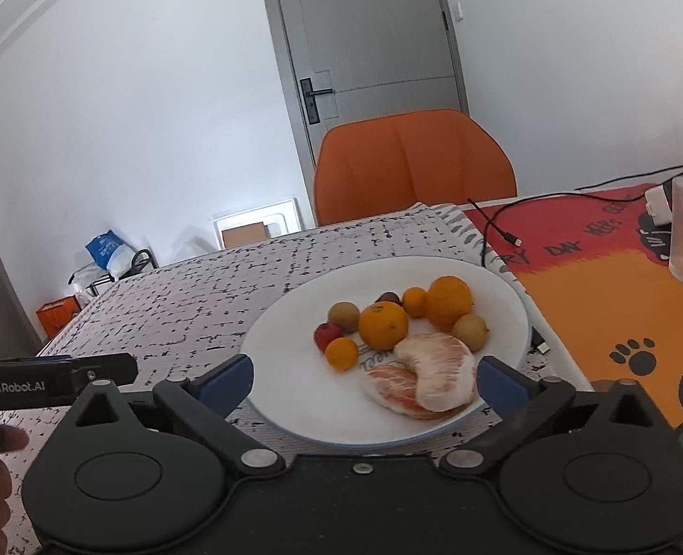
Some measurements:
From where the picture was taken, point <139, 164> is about 1.66 meters away.
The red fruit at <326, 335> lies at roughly 0.27 meters from the camera.
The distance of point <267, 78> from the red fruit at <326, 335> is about 1.64 meters.
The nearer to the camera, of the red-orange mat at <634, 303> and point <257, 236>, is the red-orange mat at <634, 303>.
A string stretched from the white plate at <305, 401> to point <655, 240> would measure 0.45 meters.
